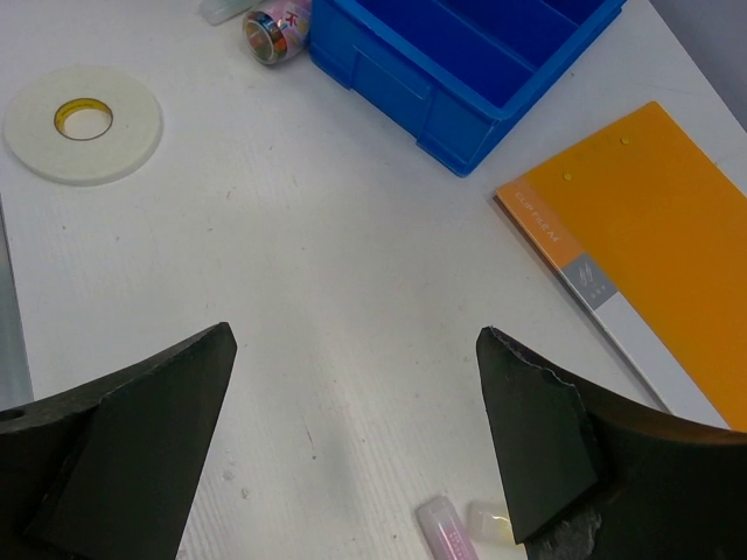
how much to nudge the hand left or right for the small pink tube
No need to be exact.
0.06 m to the right

